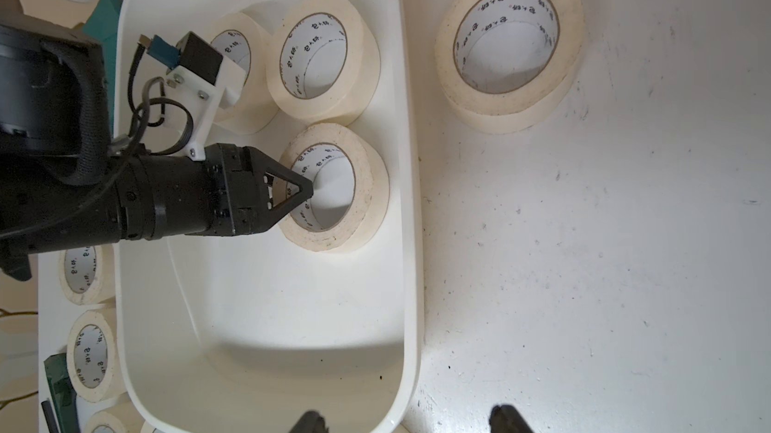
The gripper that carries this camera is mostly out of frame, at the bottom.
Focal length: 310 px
**Question:** How far should you strafe to line up with the roll at x=511, y=30 in m? Tell me briefly.
**Answer:** 0.098 m right.

**Question:** How far forward is the roll at x=511, y=30, measured from the fingertips along where the gripper points in m? Tell me briefly.
**Answer:** Close to 0.275 m.

**Question:** How far is the roll at x=511, y=30 from the tool's pointing line, up or down, in the wrist camera image in m? Tell me briefly.
**Answer:** 0.131 m up.

